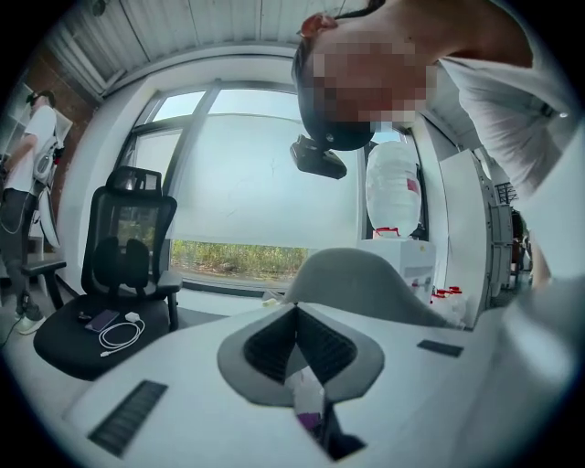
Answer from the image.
Measured from the camera, the closer of the surface at (262,149) and the surface at (346,284) is the surface at (346,284).
For the surface at (402,298) versus the surface at (255,253), the deeper object is the surface at (255,253).
The camera is separated from the surface at (271,212) by 103.9 centimetres.
Looking through the camera, the surface at (402,283) is about 29.1 centimetres away.
In camera coordinates, the surface at (249,145) has a depth of 103.4 centimetres.
The vector from the surface at (255,253) to the surface at (402,283) has a length of 92.9 centimetres.
